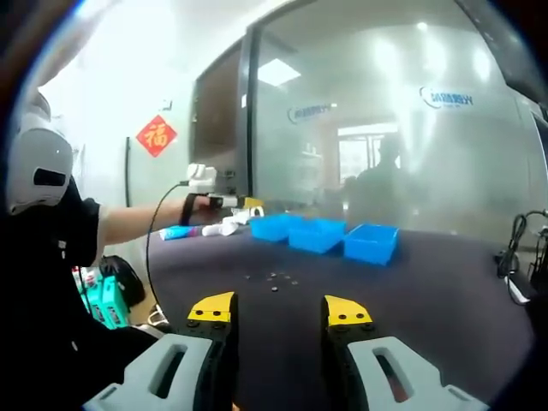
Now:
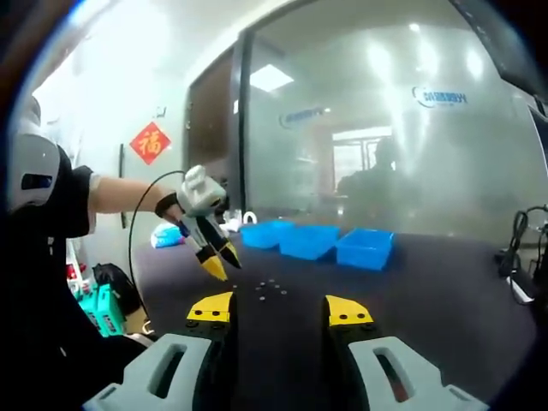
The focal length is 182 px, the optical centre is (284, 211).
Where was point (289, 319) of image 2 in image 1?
[300, 309]
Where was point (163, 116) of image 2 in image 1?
[170, 109]
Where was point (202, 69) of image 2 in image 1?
[208, 63]
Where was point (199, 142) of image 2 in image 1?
[205, 135]
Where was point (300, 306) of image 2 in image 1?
[309, 297]
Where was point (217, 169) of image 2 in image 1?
[224, 162]
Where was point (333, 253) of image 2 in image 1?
[340, 247]
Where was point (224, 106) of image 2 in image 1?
[232, 100]
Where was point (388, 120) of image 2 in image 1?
[394, 117]
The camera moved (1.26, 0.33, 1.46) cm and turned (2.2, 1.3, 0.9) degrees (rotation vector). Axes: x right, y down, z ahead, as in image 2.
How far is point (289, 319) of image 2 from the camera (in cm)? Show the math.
Match in image 1: (300, 309)
Lens distortion: too large to triangulate
Depth by eye: about 21.7 cm
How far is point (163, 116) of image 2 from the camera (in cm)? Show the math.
Match in image 1: (170, 109)
Lens distortion: too large to triangulate
Depth by eye: about 136.7 cm
